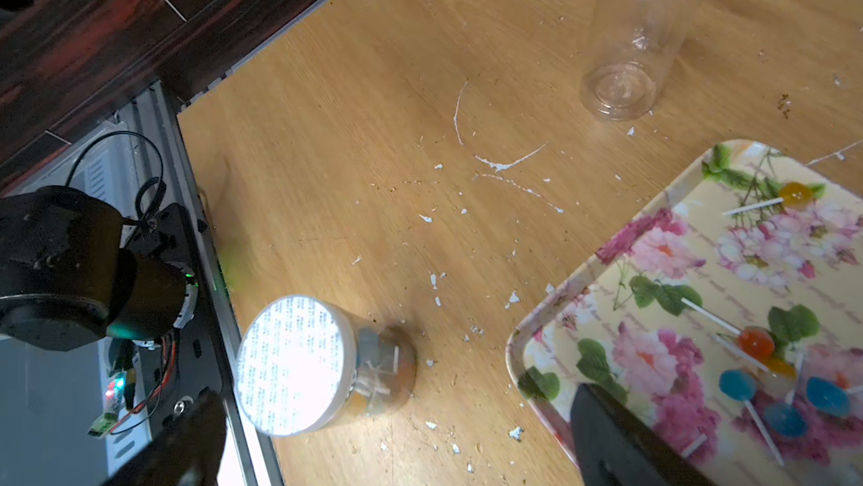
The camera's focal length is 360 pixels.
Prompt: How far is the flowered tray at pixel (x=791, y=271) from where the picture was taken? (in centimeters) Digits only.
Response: 20.7

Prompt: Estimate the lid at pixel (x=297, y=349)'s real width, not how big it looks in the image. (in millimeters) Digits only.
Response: 55

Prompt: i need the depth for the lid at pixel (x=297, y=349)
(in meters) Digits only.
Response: 0.158

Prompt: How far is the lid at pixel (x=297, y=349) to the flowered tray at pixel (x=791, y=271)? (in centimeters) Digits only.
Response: 27.7

